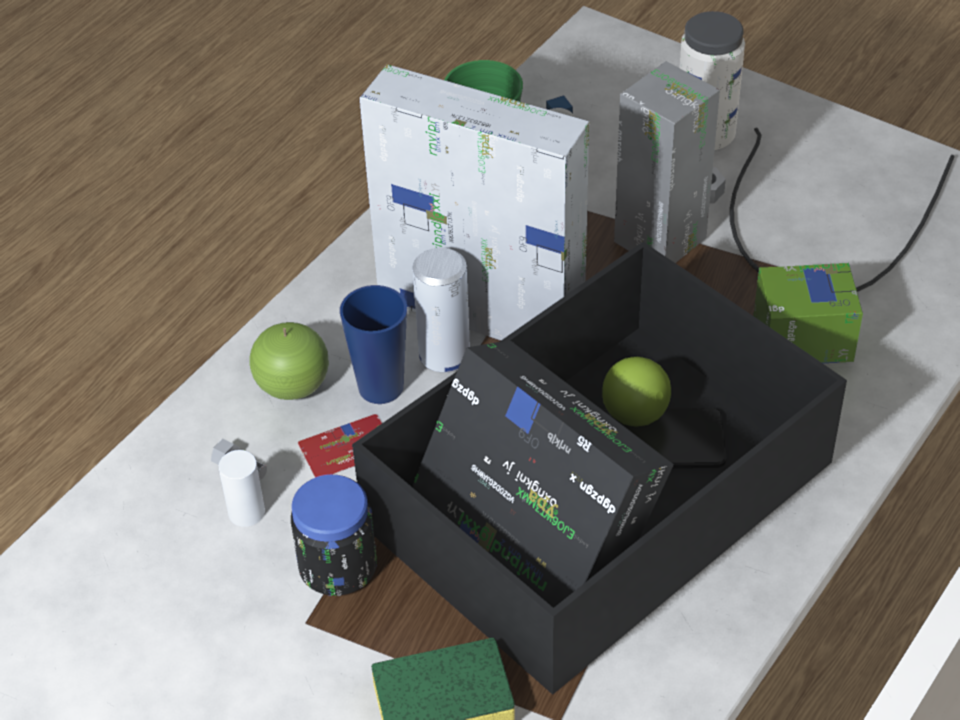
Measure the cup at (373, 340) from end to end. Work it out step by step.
Actual size ≈ 12.1 cm
Edge pixels: (373, 285), (373, 402)
Size in pixels = 402 − 285 = 117 px
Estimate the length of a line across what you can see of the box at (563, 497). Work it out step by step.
Actual size ≈ 21.5 cm
Edge pixels: (443, 407), (628, 547)
Size in pixels = √((628 − 443)² + (547 − 407)²) = 232 px
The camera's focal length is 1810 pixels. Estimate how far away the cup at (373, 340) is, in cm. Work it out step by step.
Depth = focal length × actual size ÷ size in pixels = 1810 × 12.1 ÷ 117 = 187.2 cm
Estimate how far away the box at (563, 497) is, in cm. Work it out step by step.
Depth = focal length × actual size ÷ size in pixels = 1810 × 21.5 ÷ 232 = 167.7 cm
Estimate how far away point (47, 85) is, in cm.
326.1
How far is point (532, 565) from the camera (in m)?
1.609
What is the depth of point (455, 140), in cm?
170.5
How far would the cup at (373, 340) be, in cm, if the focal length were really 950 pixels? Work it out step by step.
Depth = focal length × actual size ÷ size in pixels = 950 × 12.1 ÷ 117 = 98.2 cm
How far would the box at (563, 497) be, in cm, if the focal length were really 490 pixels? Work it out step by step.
Depth = focal length × actual size ÷ size in pixels = 490 × 21.5 ÷ 232 = 45.4 cm
